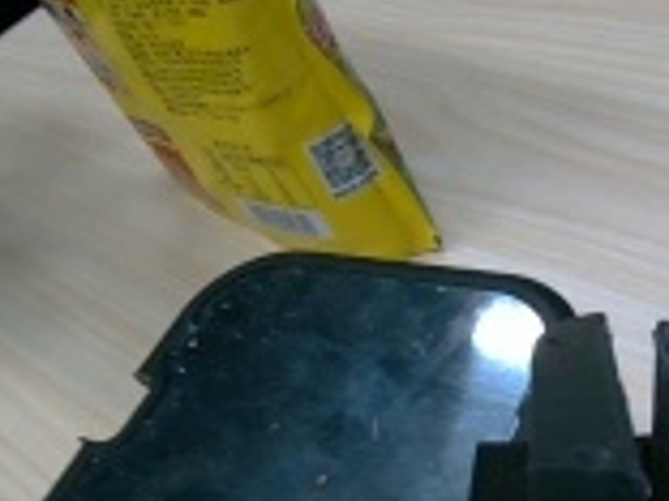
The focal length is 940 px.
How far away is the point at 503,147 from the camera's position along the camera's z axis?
0.305 meters

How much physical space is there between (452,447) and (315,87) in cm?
14.8

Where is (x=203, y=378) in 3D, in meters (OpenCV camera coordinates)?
(-0.020, 0.021, 0.158)

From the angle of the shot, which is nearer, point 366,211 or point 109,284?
point 366,211

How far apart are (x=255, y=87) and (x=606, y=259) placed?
0.102 m

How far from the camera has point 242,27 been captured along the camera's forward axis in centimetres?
23.9

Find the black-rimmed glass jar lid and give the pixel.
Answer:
(268, 468)

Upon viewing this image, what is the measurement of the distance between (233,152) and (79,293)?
0.101 m

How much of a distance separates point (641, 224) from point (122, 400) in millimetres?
161

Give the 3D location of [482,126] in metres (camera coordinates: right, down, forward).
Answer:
(0.050, -0.042, 0.317)

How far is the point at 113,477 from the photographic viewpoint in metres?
0.151

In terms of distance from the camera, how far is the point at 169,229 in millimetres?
347

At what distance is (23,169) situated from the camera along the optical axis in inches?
16.45

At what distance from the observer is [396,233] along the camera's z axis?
277 mm

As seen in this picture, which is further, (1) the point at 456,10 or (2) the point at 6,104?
(2) the point at 6,104

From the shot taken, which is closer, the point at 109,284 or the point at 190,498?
the point at 190,498

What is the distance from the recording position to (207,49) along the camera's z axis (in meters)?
0.246

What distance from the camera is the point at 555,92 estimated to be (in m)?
0.315
